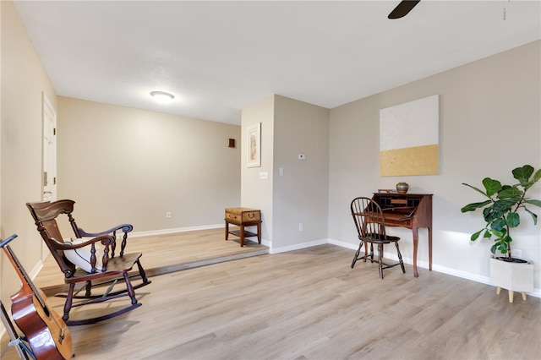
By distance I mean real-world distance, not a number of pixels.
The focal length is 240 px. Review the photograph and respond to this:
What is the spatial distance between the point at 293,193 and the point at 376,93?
206 cm

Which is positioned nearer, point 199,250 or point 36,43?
point 36,43

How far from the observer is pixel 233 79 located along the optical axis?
3.32 metres

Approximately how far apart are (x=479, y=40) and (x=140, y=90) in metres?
4.28

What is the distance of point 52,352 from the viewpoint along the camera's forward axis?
122 cm

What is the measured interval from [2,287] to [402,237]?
420cm

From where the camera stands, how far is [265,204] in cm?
400

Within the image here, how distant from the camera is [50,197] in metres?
3.48

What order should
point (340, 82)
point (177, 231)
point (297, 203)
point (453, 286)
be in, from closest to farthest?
point (453, 286) → point (340, 82) → point (297, 203) → point (177, 231)

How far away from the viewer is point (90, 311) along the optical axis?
6.81ft

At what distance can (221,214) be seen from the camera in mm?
5648

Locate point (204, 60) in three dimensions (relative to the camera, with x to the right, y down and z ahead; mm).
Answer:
(-780, -1406, 2807)

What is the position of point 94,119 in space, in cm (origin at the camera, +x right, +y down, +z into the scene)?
(-312, -107, 423)

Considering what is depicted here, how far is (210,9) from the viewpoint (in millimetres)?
1991

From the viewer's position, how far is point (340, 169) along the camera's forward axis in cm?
432

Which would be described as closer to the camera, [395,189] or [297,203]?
[395,189]

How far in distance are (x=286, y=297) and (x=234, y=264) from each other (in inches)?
44.9

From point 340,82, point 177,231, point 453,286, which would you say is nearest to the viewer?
point 453,286

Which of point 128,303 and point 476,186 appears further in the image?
point 476,186

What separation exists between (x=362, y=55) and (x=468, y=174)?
1.87 metres

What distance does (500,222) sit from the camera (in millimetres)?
2295

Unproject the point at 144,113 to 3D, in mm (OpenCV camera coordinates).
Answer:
(-2481, -1303, 4688)

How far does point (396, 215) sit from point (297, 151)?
183 centimetres
